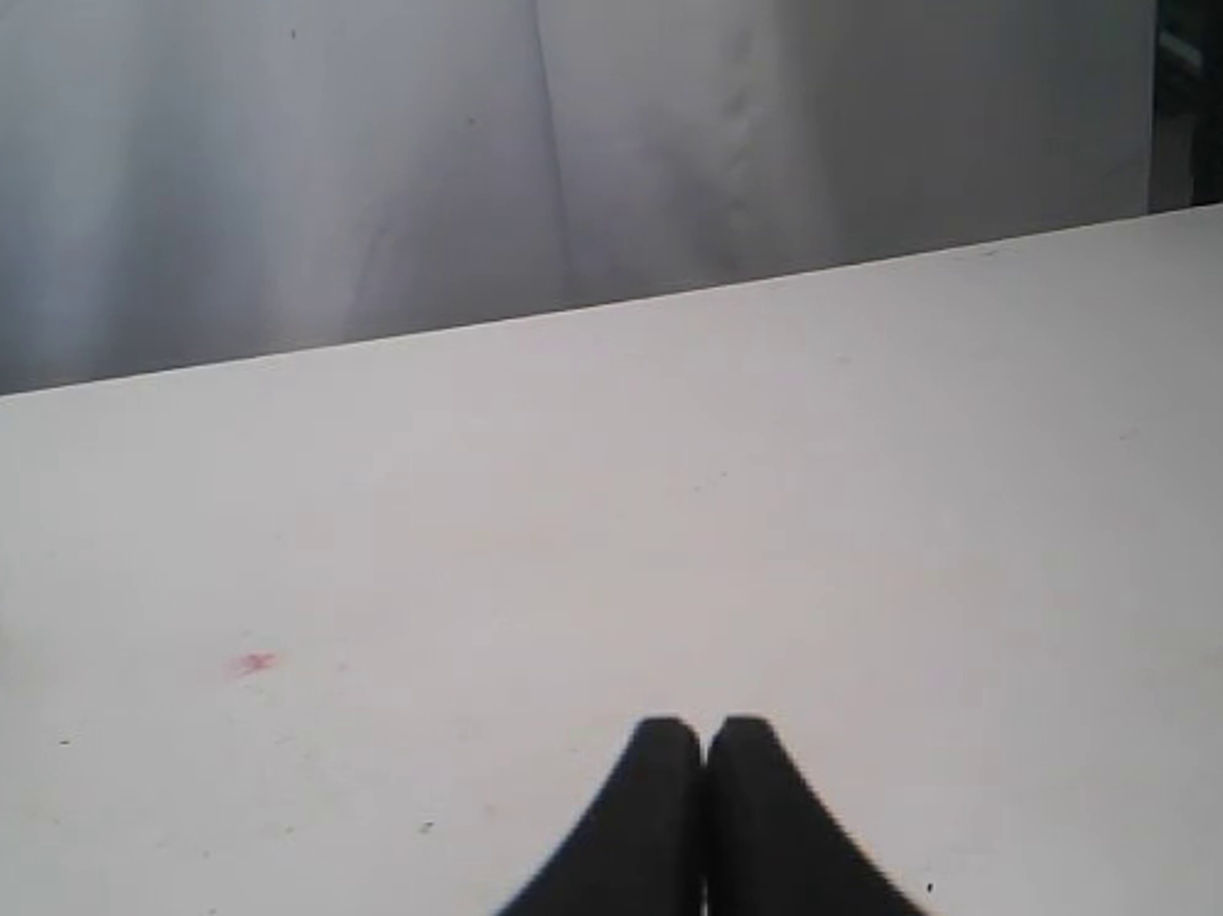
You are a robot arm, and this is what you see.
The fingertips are 17.7 centimeters off the work surface.
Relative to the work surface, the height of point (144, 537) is 0.0 centimeters.
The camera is 27.0 centimeters above the work surface.
